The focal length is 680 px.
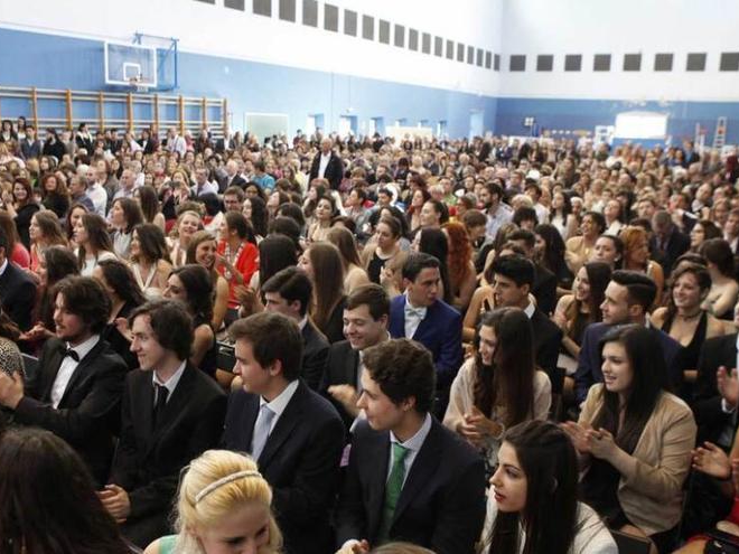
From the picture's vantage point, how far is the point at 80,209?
614 cm

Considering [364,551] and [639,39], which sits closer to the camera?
[364,551]

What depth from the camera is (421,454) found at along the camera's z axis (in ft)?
8.20

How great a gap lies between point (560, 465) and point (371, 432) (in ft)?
2.54

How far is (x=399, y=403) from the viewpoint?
2.49 meters

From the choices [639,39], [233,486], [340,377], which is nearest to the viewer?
[233,486]

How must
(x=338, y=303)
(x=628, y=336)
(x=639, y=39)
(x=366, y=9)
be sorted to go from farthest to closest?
(x=639, y=39) → (x=366, y=9) → (x=338, y=303) → (x=628, y=336)

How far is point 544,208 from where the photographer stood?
29.3 ft

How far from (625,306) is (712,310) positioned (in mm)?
1413

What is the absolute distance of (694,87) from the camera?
31.5 metres

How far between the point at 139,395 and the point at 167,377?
0.17m

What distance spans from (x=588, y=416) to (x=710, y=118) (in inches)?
1299

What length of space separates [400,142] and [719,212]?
56.8 ft

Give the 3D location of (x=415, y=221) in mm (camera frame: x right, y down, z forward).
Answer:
(538, -651, 7944)

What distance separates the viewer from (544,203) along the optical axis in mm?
9533

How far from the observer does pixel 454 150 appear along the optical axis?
22494mm

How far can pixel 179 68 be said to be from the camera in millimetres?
18036

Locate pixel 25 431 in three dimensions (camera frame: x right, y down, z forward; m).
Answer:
(-1.02, 0.46, 1.99)

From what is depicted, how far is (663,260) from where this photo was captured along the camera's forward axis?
21.9ft

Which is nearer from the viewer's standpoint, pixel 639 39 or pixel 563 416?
pixel 563 416

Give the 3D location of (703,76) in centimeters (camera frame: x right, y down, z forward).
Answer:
(1509, -906, 3122)

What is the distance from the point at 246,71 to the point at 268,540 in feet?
65.2
